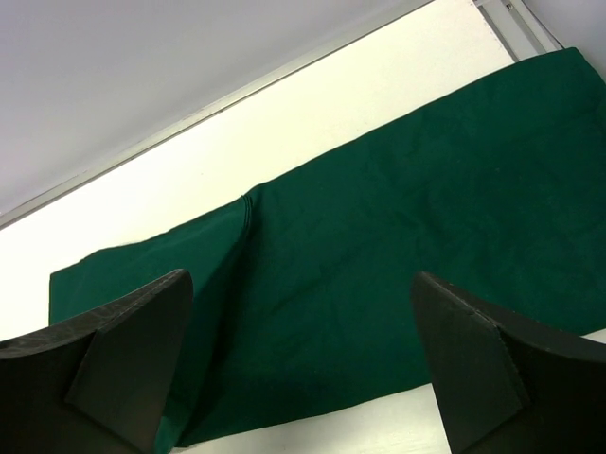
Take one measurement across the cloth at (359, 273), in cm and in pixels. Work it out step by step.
Actual span ≈ 29.2 cm
Edge pixels: (309, 162), (411, 387)
Apparent span = √((411 - 309)² + (387 - 162)²) = 247 px
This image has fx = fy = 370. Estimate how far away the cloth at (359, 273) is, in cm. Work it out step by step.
Distance from the camera = focal length · actual span / apparent span = 370 · 29.2 / 247 = 43.7 cm
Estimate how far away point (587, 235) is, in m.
0.354
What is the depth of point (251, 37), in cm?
53.8
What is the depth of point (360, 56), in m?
0.523
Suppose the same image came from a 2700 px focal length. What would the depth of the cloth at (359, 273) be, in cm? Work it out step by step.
Distance from the camera = focal length · actual span / apparent span = 2700 · 29.2 / 247 = 319.2 cm
